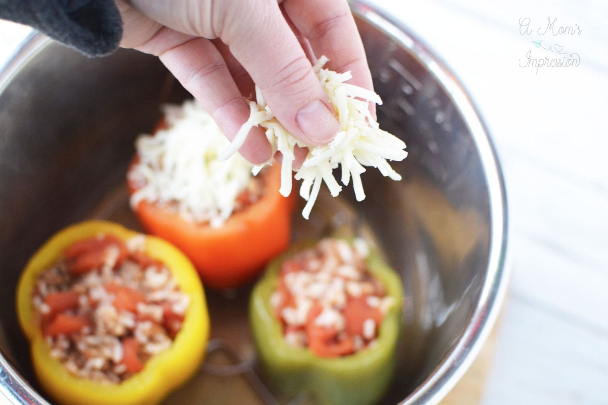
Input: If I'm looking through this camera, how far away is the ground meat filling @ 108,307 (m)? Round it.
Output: 0.34 meters
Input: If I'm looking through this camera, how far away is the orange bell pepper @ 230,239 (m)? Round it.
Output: 0.36 meters
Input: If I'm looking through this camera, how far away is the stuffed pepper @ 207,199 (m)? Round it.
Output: 0.36 meters
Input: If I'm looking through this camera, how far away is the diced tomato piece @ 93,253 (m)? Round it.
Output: 0.35 meters
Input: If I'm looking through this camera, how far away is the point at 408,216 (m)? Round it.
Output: 0.39 meters
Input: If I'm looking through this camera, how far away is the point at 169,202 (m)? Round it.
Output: 0.36 meters
